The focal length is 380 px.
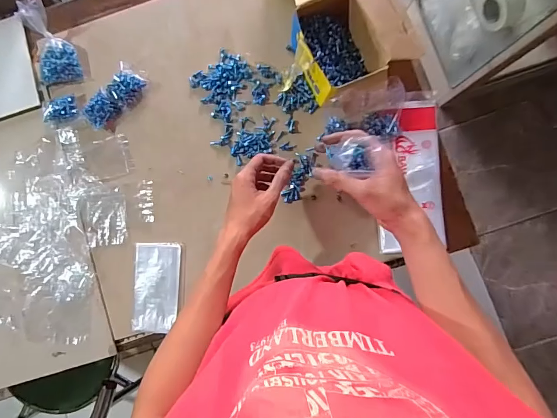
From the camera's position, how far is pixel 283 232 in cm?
68.0

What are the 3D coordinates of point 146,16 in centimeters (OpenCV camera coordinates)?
(-25.4, -36.9, 68.5)

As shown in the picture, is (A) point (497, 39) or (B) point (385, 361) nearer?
(B) point (385, 361)

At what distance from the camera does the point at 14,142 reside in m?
0.650

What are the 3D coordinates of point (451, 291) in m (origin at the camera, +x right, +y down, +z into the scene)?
(0.176, 0.085, 0.423)

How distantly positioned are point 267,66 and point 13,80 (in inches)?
19.72

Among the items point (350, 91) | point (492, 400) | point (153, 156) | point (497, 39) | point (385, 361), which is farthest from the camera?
point (497, 39)

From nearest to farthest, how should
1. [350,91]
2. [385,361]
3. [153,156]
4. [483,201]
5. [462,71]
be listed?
[385,361], [350,91], [153,156], [462,71], [483,201]

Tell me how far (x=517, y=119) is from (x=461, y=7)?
1.889 feet

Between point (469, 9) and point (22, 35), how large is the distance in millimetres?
1181

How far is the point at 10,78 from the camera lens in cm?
67.0

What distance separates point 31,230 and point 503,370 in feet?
2.360

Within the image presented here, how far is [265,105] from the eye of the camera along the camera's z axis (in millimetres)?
689

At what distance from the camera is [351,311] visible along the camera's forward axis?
391mm

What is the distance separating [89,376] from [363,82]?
104.1cm

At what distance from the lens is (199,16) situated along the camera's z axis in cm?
68.6

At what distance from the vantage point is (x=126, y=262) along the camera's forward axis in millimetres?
662

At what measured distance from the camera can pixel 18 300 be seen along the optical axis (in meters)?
0.645

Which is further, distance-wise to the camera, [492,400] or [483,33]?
[483,33]

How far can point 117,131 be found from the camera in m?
0.669

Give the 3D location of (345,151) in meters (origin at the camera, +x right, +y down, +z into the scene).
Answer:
(0.076, -0.068, 0.459)

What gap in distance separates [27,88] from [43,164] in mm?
170

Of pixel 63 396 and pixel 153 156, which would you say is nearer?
pixel 153 156
